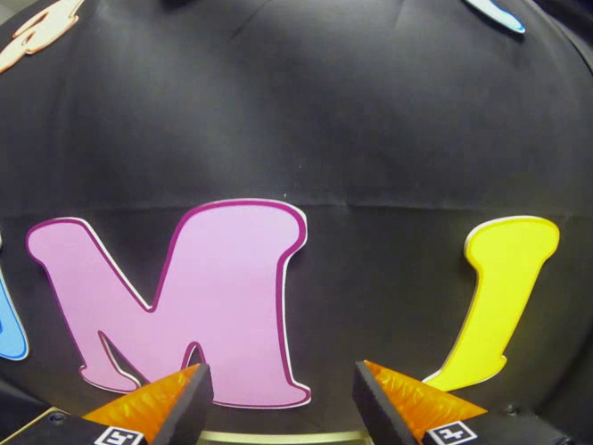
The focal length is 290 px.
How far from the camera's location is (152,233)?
0.25 metres

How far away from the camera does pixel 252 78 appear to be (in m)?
0.23

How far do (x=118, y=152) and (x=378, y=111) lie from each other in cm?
25.4

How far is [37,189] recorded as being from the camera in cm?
23.7

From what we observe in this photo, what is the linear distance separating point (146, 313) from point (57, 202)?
0.18 metres

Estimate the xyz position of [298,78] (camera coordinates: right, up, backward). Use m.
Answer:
(0.004, 0.153, -0.236)

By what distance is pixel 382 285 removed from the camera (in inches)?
10.48

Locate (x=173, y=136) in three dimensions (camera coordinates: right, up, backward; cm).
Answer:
(-11.3, 9.3, -24.0)

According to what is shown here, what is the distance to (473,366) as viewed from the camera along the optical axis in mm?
289

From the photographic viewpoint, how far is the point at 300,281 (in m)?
0.26

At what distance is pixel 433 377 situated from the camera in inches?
11.42

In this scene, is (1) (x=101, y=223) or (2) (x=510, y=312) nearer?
(1) (x=101, y=223)

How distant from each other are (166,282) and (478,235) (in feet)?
1.06

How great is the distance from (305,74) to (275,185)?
12.4 cm

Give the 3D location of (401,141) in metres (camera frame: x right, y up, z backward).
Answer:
(0.098, 0.087, -0.245)

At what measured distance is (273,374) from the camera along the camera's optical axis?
27.9 cm

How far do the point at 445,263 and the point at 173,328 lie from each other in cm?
29.5

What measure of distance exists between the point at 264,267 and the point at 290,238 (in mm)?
39

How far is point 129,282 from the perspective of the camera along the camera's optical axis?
0.837ft

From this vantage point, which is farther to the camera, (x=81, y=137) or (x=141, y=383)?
(x=141, y=383)
